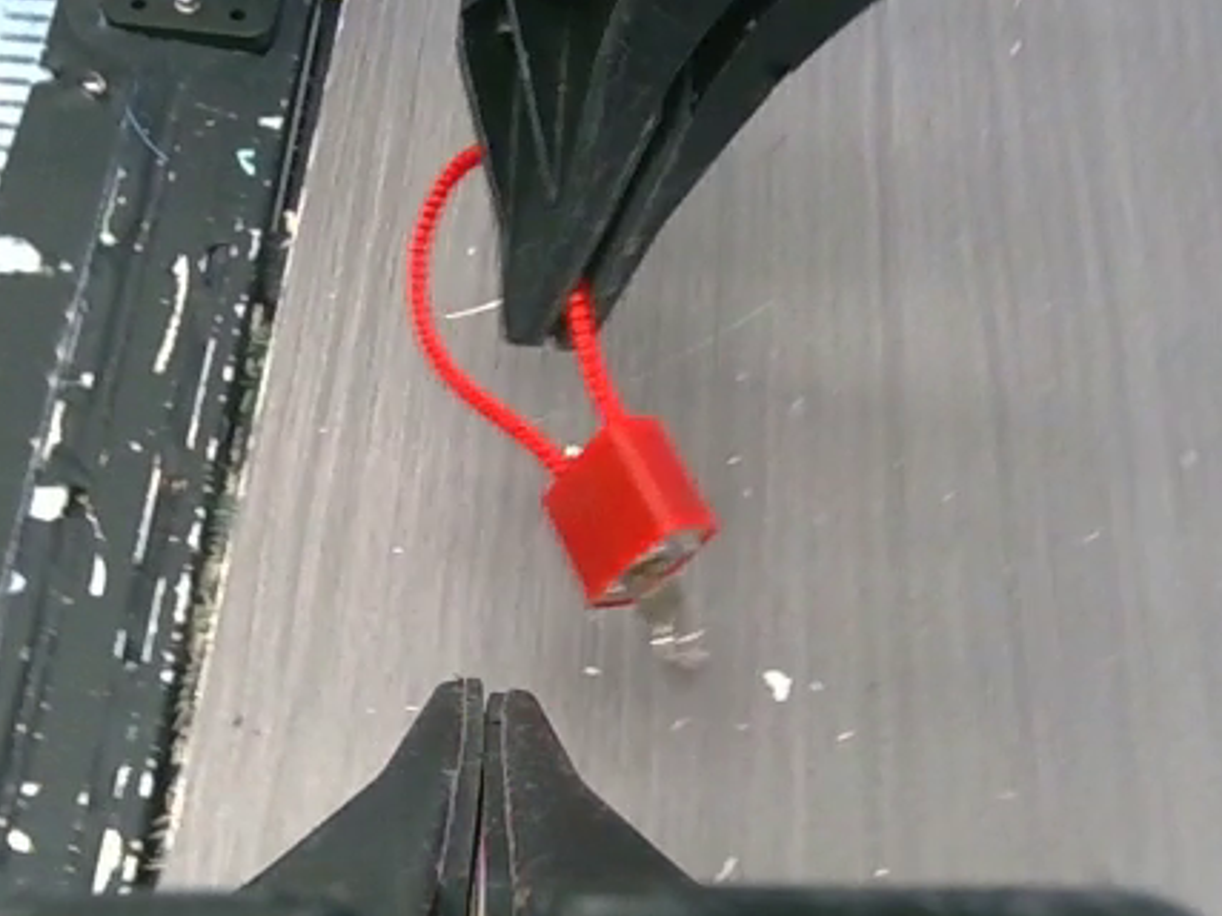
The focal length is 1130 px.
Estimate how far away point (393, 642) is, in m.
0.377
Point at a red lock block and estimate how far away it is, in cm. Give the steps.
Pixel: (625, 508)
Opposite edges: (587, 448), (661, 577)
Size in the image = √((661 - 587)² + (577 - 448)²) = 149 px
Actual size ≈ 3.2 cm
Depth = focal length × actual size / size in the image = 1130 × 3.2 / 149 = 24.3 cm
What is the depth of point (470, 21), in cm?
25.9
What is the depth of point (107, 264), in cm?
41.8
